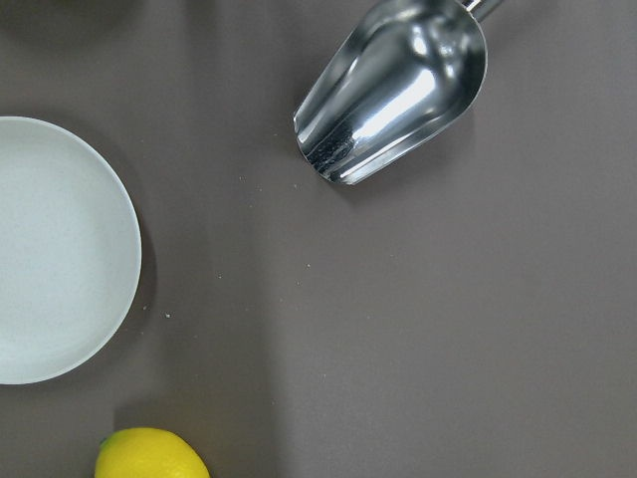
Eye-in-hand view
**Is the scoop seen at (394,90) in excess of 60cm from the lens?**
nope

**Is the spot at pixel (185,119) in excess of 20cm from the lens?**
yep

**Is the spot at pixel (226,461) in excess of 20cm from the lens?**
yep

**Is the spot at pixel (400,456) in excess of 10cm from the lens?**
yep

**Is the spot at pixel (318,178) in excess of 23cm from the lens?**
yep

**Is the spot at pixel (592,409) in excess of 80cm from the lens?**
nope

